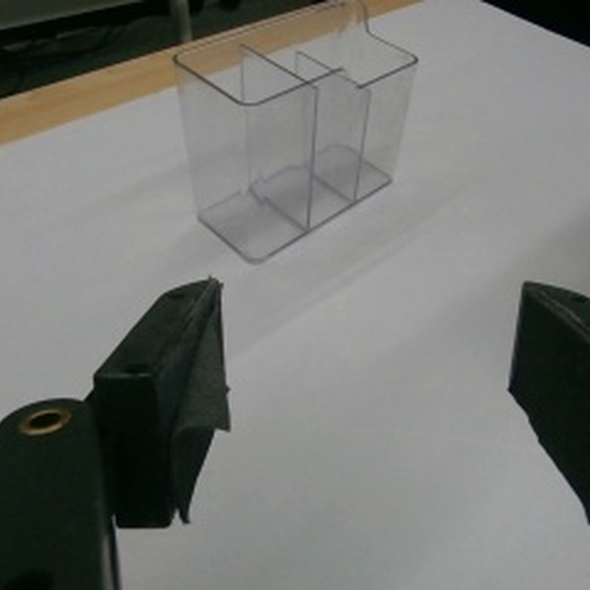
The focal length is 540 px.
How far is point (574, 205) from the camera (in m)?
0.368
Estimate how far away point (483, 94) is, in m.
0.459
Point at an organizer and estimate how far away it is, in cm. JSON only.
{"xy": [293, 87], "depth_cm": 24.5}
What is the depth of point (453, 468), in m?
0.237
